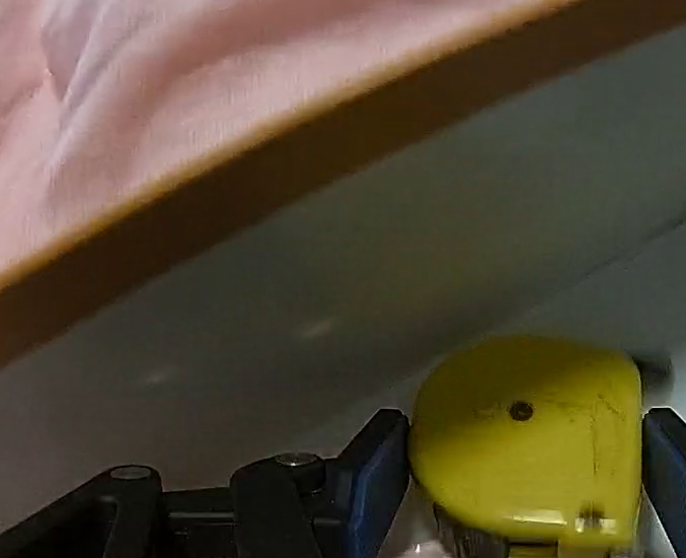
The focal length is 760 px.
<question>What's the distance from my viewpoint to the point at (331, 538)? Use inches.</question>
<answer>4.0 in</answer>
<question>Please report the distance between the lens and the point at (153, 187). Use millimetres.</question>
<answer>86 mm</answer>
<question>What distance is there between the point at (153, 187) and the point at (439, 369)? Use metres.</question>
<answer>0.090 m</answer>
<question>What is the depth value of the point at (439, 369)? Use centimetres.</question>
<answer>15.9 cm</answer>
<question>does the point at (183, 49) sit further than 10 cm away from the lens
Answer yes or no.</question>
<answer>Yes</answer>
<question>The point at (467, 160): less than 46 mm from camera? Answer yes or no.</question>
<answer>No</answer>
